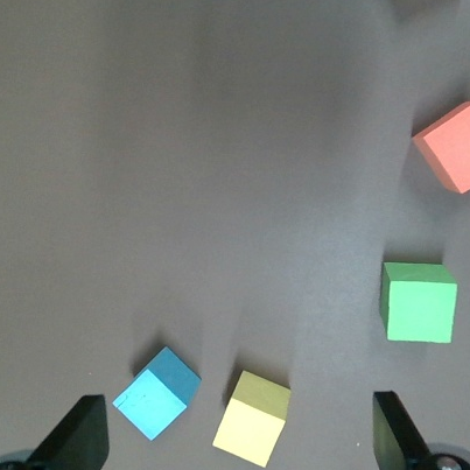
If this photo were rotated 180 degrees, would the orange block at <467, 147> end up to the right or left of the blue block at <163, 388>? Left.
To push the green block at <420, 290> aside, should the gripper travel along the right or left part of the frame? Right.
Which is safer from a crop that removes the top part of the photo, the blue block at <163, 388> or the green block at <420, 290>? The blue block.
Copying the photo's arrangement of the blue block at <163, 388> and the green block at <420, 290> onto a shelf, which side would the green block at <420, 290> occupy, right or left? Right.
Does the orange block at <467, 147> come before or after the image centre in a left-to-right scan? After.
